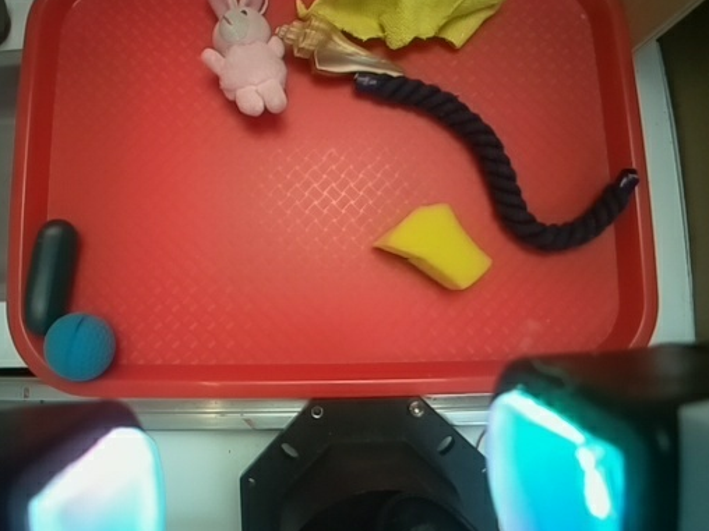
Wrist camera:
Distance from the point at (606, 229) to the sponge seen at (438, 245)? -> 127mm.
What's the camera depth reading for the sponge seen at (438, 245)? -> 273mm.
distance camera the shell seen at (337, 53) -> 288mm.
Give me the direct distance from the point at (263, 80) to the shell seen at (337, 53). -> 51mm.
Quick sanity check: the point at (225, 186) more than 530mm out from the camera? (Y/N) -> N.
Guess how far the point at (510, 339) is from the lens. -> 302mm.
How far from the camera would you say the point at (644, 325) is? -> 296mm.
